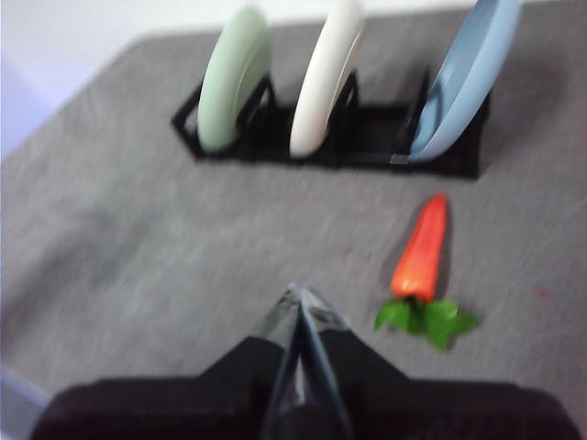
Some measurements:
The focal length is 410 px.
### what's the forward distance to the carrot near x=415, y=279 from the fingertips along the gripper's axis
21.0cm.

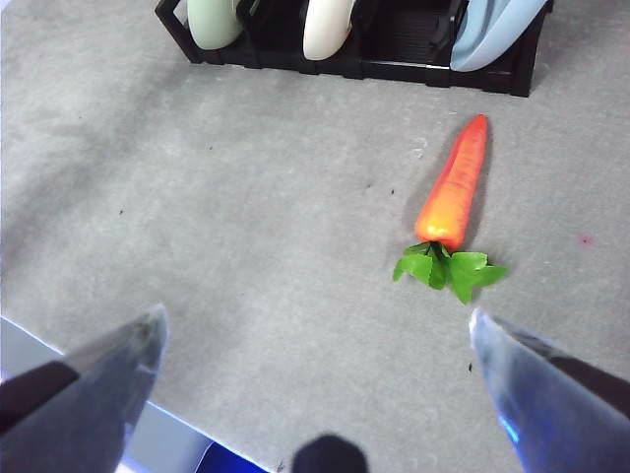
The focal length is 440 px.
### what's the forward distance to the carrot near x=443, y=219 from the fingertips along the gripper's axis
21.7cm.

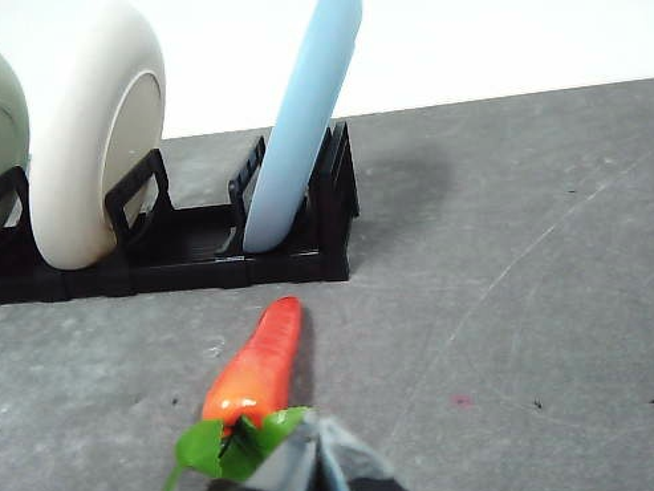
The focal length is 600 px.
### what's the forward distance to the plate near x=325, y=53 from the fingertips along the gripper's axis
24.7cm.

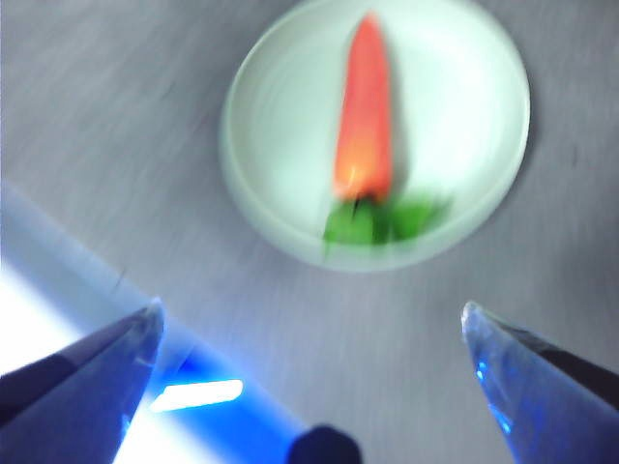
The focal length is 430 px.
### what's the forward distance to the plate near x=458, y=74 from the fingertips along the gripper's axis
20.2cm.

